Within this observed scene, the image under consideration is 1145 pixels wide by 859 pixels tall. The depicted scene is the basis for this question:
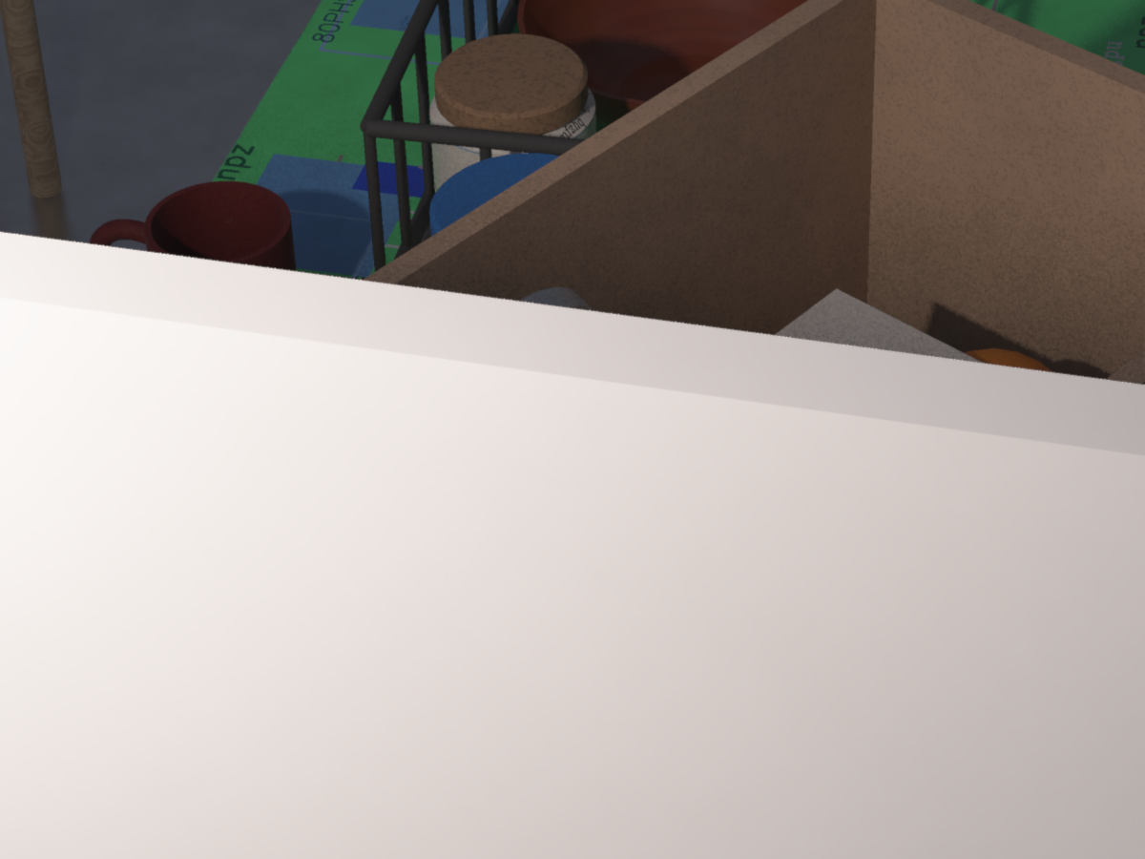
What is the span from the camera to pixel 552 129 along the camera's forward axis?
1.576 metres

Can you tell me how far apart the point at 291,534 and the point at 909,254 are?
2.870 feet

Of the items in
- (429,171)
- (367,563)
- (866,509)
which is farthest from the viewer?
(429,171)

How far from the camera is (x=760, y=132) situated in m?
1.400

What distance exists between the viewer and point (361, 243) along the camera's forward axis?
165.5cm

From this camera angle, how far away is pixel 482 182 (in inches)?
56.04

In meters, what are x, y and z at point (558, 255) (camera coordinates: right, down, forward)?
(-0.006, -0.070, 1.328)

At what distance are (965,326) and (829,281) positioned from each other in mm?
64

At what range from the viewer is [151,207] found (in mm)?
2809

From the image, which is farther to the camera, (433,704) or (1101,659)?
(433,704)

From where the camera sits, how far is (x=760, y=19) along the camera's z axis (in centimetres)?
177.4

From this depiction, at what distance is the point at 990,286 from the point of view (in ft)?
4.795

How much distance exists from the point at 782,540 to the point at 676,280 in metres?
0.791

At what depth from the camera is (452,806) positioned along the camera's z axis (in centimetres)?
68.1

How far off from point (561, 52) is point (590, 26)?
0.541ft

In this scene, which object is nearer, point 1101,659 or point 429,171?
point 1101,659

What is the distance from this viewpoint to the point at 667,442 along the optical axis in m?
0.605

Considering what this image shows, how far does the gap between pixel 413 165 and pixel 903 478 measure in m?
1.130

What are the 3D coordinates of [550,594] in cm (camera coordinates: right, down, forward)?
(-0.4, 3.2, 63.6)

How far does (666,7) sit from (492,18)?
0.096 m

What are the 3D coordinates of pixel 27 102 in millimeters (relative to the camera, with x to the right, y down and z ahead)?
(-455, -273, 2765)

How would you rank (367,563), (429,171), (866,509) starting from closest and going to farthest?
(866,509) < (367,563) < (429,171)

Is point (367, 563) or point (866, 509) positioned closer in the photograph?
point (866, 509)
